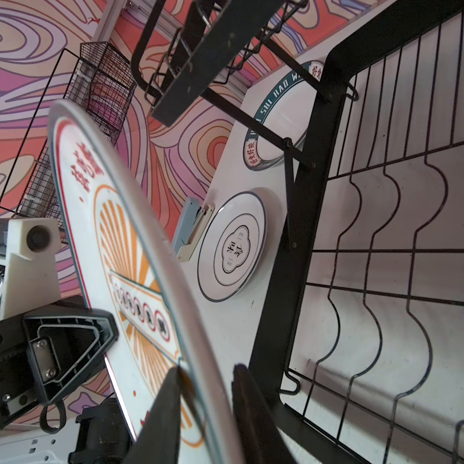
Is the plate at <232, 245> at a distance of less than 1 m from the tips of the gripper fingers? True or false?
True.
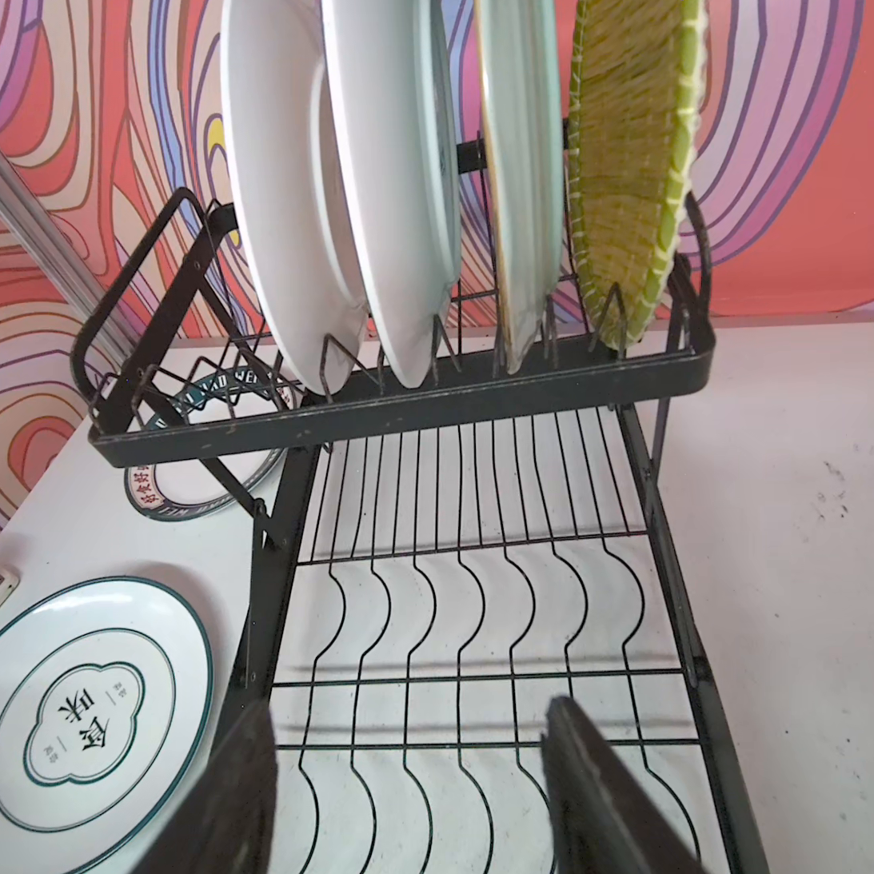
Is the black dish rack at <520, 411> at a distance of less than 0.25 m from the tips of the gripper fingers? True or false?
True.
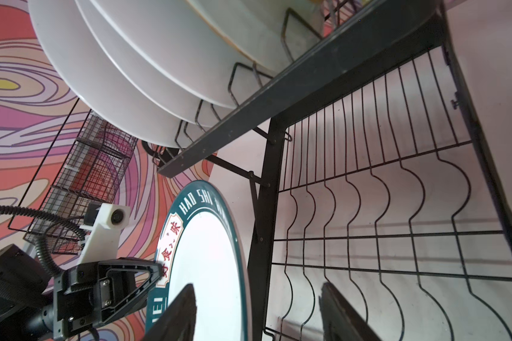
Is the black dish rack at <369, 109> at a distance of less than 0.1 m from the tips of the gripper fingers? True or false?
False.
